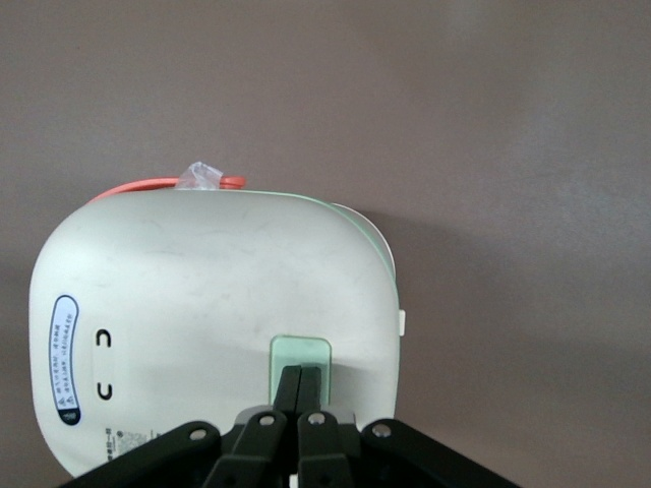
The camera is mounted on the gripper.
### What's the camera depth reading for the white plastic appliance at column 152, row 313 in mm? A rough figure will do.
168

